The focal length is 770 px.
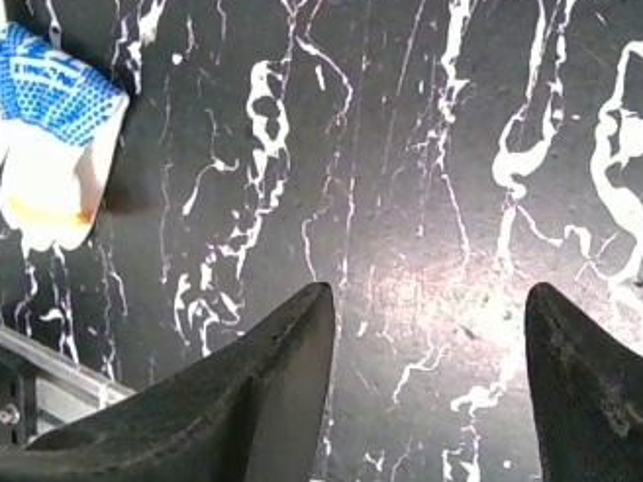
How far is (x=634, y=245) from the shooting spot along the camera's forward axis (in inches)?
10.50

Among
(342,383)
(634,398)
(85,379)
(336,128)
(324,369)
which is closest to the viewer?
(634,398)

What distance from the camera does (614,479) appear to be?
79 millimetres

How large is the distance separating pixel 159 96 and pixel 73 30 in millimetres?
75

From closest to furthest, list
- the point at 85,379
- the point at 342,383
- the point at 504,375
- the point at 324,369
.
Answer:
1. the point at 324,369
2. the point at 504,375
3. the point at 342,383
4. the point at 85,379

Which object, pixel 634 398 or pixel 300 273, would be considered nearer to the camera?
pixel 634 398

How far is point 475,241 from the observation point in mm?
308

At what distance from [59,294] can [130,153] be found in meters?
0.119

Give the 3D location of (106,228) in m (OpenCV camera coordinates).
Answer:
(-0.119, -0.008, 0.457)

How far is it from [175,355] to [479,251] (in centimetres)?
20.4

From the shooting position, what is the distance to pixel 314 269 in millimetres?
366

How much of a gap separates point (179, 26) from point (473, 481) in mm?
256

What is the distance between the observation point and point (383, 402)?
1.170 ft

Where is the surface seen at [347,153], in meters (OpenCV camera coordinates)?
(0.012, -0.038, 0.340)

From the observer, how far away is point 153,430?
82 mm

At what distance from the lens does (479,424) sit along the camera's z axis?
1.068 feet

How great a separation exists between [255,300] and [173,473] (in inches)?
12.85

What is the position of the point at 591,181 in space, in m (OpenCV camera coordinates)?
(0.099, -0.022, 0.272)

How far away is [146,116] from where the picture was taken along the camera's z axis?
0.416 meters

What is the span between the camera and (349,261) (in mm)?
351

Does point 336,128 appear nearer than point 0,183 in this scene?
Yes

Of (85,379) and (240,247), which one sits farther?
(85,379)

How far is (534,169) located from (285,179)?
0.414 feet
